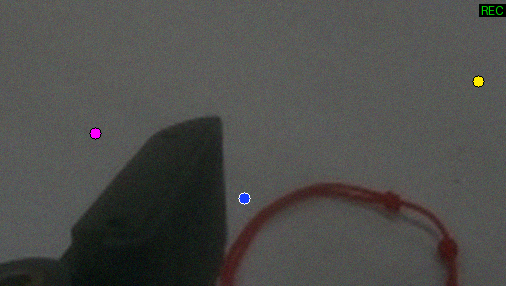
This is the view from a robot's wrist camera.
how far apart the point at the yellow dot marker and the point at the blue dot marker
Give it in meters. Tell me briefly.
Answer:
Best guess: 0.077 m.
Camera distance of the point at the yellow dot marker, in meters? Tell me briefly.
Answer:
Roughly 0.175 m from the viewpoint.
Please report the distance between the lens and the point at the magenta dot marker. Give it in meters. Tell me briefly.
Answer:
It's 0.178 m away.
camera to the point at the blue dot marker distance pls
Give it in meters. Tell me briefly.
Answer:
Its depth is about 0.161 m.
